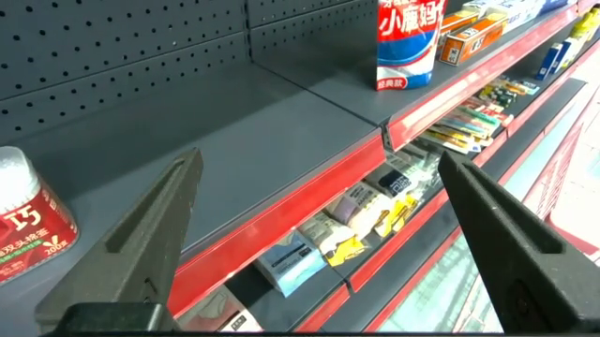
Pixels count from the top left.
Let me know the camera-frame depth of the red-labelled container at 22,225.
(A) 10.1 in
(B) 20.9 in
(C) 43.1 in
A
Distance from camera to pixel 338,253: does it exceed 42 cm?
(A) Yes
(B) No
A
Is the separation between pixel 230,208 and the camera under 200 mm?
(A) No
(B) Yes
A
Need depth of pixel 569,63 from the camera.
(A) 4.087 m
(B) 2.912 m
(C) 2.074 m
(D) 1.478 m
D
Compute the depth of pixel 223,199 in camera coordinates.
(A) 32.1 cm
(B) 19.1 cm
A
